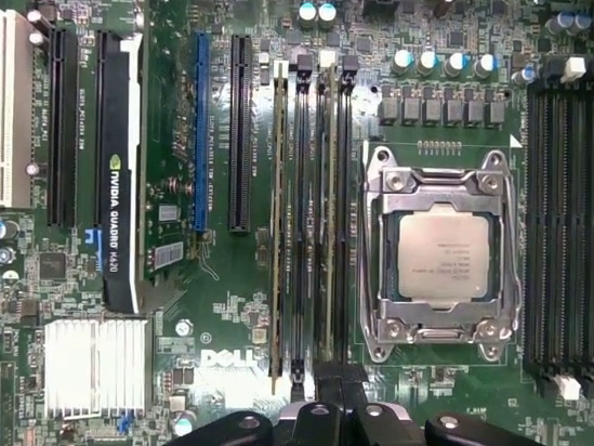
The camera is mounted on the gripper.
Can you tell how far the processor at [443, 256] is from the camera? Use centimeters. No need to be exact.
20 centimeters.
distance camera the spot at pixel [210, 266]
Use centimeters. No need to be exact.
20 centimeters.
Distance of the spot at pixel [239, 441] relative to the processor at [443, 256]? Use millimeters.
135 millimeters.
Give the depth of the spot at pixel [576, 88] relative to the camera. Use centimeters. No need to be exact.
19 centimeters.
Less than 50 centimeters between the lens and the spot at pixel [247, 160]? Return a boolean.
True
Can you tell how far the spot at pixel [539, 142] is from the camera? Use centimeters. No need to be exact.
20 centimeters.
